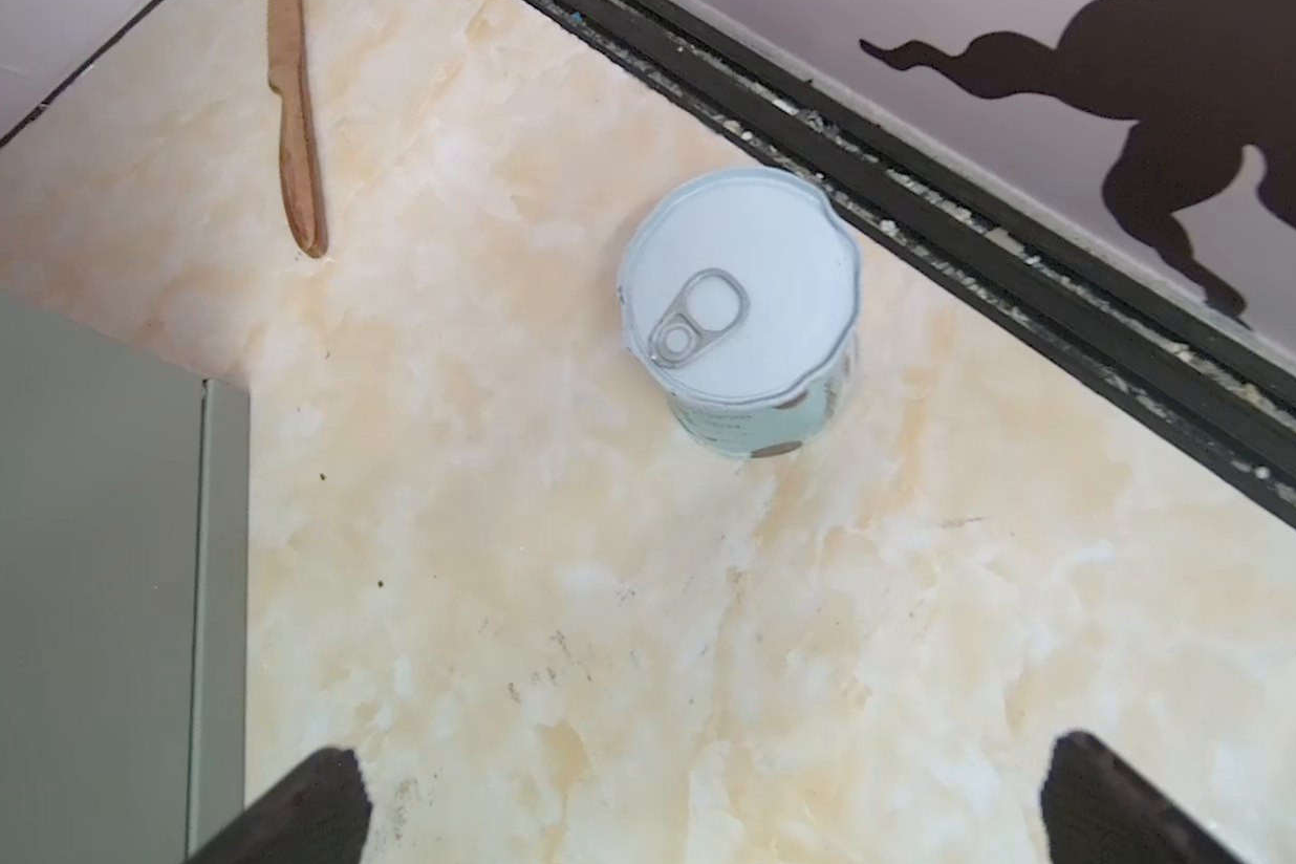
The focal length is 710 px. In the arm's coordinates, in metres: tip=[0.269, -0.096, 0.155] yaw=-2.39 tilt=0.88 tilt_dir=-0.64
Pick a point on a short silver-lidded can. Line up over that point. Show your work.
Short silver-lidded can: pixel (740, 277)
Spot straight below the gripper: (790, 723)
Gap right in the image: about -0.003 m
Gap up in the image: about 0.118 m
Image right, in the arm's axes = (cos(yaw), sin(yaw)) = (cos(-2.39), sin(-2.39)) = (-0.731, -0.683)
Image up, in the arm's axes = (-sin(yaw), cos(yaw)) = (0.683, -0.731)
Move = gap right * image right + gap up * image up = -0.003 * (-0.731, -0.683) + 0.118 * (0.683, -0.731) = (0.083, -0.084) m
Target = tip + move = (0.269, -0.096) + (0.083, -0.084) = (0.352, -0.180) m
Distance to move = sqrt(0.083^2 + (-0.084)^2) = 0.118 m
Lined up to begin with (within 0.02 m)? 0.118 >= 0.02, so no
